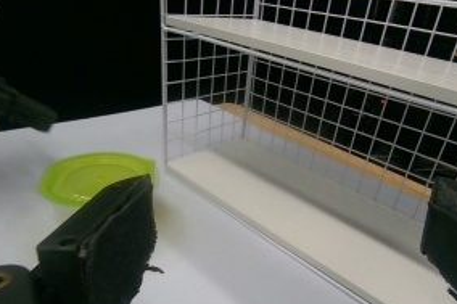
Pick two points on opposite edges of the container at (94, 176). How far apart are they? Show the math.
Real span: about 10.8 cm
Edge pixels: (39, 192), (148, 158)
Span in pixels = sqrt((148 - 39)^2 + (192 - 158)^2) = 114 px
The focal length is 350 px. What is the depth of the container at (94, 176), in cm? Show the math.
Depth = focal length * real span / span in pixels = 350 * 10.8 / 114 = 33.2 cm
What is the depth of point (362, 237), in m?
0.382
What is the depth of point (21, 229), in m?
0.355
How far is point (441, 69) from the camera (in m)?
0.297
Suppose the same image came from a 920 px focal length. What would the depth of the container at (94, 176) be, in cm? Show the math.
Depth = focal length * real span / span in pixels = 920 * 10.8 / 114 = 87.2 cm
